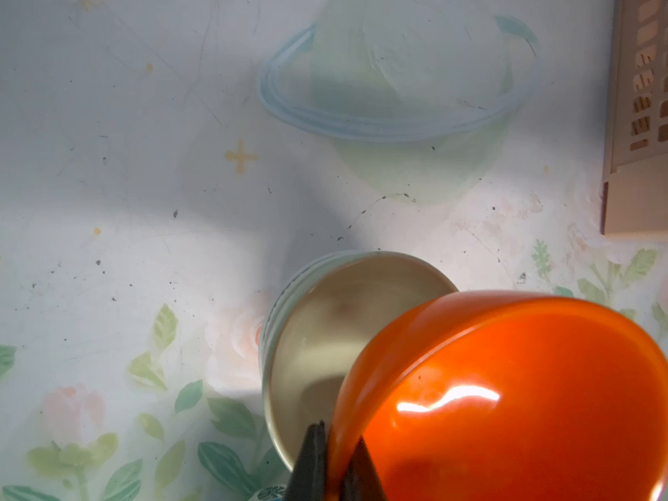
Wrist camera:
Q1. Point x=208, y=373 and point x=414, y=191: which one is nearer to the camera?
A: point x=414, y=191
B: point x=208, y=373
A1. B

Q2. camera to point x=95, y=144 distance pls
A: 7.9in
B: 11.4in
A2. A

Q3. What depth does the camera see point x=195, y=228 at?
A: 60.6in
B: 16.3in
C: 31.4in
D: 8.4in
A3. D

Q4. What's the depth of point x=626, y=162 in this frame?
A: 11.3in
B: 6.9in
A4. A

Q5. Given point x=406, y=100 and point x=170, y=54, return the one farther from the camera.
A: point x=406, y=100
B: point x=170, y=54
A5. A

